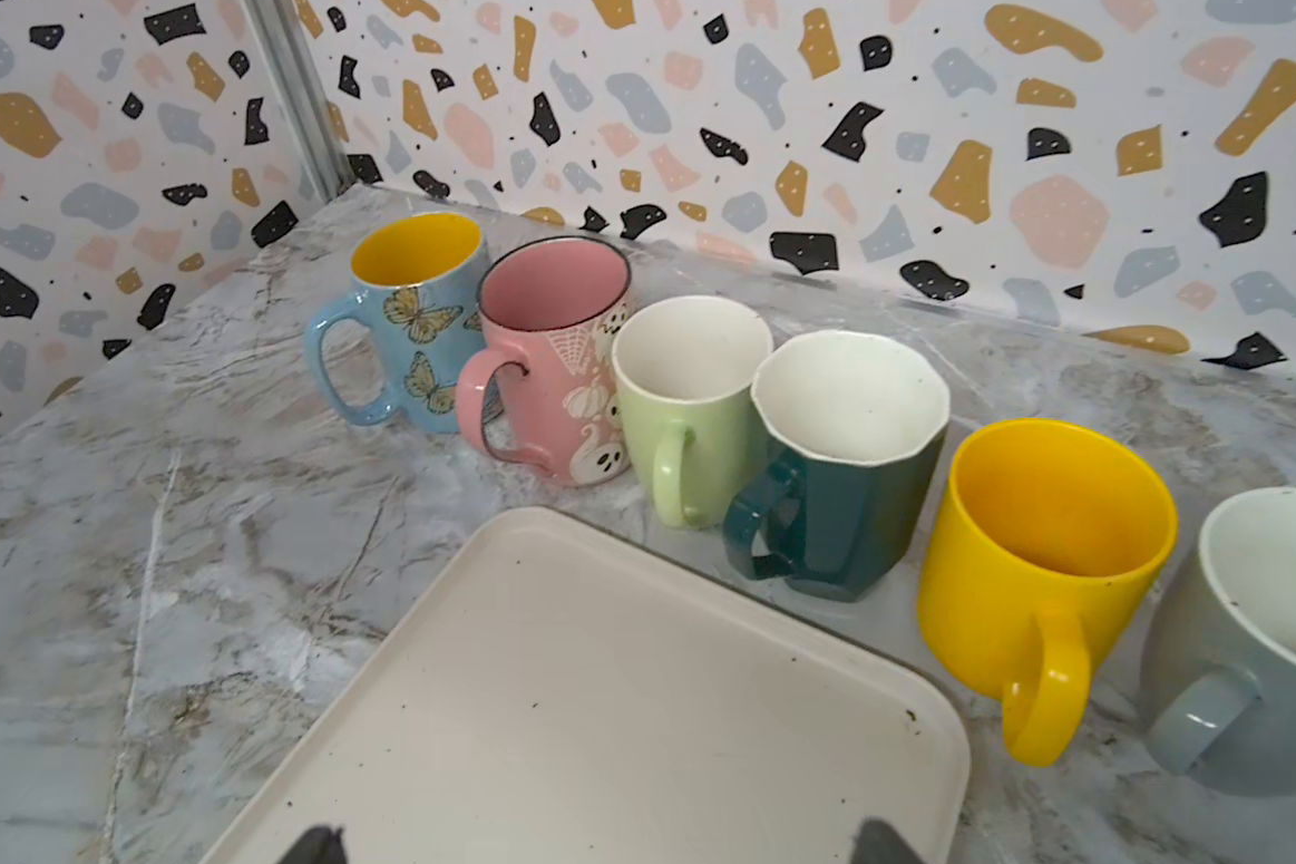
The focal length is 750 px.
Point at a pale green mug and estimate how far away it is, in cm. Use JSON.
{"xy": [692, 345], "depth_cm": 42.1}
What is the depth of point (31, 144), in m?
0.613
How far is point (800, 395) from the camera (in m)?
0.367
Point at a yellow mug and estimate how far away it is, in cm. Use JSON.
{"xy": [1055, 531], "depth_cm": 34.7}
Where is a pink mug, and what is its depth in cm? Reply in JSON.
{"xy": [558, 284], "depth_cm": 45.1}
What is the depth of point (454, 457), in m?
0.501
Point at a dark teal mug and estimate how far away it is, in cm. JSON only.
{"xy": [848, 396], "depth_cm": 36.9}
